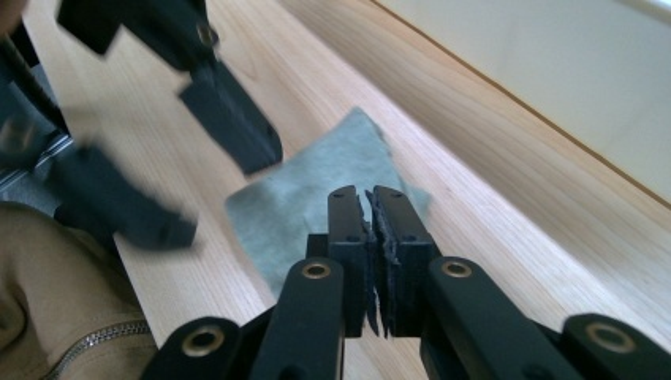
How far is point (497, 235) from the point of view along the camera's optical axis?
15.5cm

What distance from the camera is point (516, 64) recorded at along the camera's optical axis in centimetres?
15.6

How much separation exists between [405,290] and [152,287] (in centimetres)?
16.5

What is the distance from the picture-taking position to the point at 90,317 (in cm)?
20.2

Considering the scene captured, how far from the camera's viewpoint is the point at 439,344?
6.2 centimetres

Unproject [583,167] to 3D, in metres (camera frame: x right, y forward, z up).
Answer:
(0.115, 0.158, 0.010)

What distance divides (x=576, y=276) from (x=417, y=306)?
4.45 inches

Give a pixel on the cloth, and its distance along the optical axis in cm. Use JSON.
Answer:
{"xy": [317, 197], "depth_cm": 18.0}

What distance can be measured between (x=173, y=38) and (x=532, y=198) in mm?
161

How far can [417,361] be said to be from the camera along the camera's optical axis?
5.62 inches

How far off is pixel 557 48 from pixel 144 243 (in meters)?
0.158

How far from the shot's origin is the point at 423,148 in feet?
0.588

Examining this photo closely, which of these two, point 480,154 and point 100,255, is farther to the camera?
point 100,255

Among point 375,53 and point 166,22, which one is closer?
point 166,22

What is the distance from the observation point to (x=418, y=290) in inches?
2.62

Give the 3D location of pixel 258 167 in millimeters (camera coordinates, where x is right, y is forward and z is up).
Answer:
(-29, 131, 9)

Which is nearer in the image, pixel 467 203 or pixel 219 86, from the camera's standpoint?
pixel 219 86

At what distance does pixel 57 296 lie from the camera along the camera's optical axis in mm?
209
